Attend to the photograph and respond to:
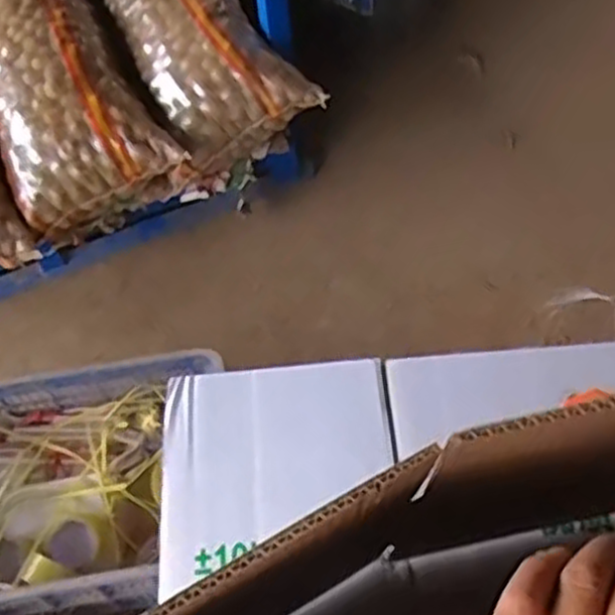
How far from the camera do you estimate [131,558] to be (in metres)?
1.309

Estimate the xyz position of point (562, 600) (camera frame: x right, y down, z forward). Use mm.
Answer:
(104, 119, 318)

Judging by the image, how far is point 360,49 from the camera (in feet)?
6.710

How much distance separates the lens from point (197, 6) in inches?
64.32

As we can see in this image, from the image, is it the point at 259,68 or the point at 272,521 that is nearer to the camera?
the point at 272,521

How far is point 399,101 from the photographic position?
2.032 metres

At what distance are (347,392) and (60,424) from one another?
75.1cm

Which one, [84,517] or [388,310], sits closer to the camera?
[84,517]

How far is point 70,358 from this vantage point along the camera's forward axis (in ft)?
5.416

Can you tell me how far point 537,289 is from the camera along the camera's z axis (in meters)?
1.632

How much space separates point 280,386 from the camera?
2.702 feet

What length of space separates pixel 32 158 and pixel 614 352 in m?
1.157

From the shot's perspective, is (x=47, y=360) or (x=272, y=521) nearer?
(x=272, y=521)

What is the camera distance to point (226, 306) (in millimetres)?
1730

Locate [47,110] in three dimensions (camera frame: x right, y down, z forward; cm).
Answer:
(-51.4, -39.1, 154.0)

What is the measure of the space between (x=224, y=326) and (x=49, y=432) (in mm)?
467

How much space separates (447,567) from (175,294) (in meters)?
1.127

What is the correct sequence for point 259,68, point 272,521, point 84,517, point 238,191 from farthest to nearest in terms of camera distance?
1. point 238,191
2. point 259,68
3. point 84,517
4. point 272,521

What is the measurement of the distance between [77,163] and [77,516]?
67.4cm

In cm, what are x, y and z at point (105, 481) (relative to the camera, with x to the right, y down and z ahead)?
(-34.2, 29.4, 133.0)

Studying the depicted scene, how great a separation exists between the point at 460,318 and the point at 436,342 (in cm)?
7.3

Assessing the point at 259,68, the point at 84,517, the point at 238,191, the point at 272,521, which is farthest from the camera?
the point at 238,191

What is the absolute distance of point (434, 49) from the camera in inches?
81.36
